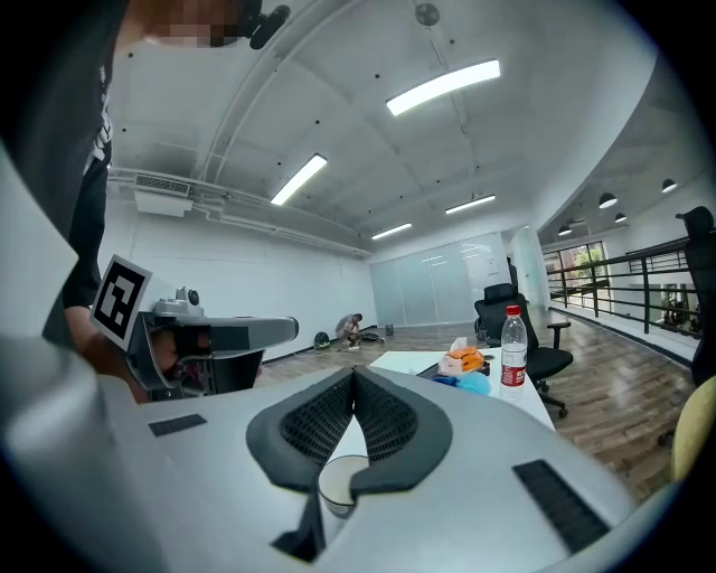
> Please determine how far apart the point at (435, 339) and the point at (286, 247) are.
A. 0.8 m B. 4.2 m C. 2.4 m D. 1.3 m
B.
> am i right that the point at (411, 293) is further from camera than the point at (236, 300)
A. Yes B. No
A.
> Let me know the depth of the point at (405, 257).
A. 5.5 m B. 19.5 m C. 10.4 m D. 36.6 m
A.
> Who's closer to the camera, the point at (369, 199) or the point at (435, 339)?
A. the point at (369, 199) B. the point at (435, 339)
B.
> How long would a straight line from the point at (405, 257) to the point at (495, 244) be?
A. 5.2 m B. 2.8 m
B.
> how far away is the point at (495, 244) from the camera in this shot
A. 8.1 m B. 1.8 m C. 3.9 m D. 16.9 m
C.
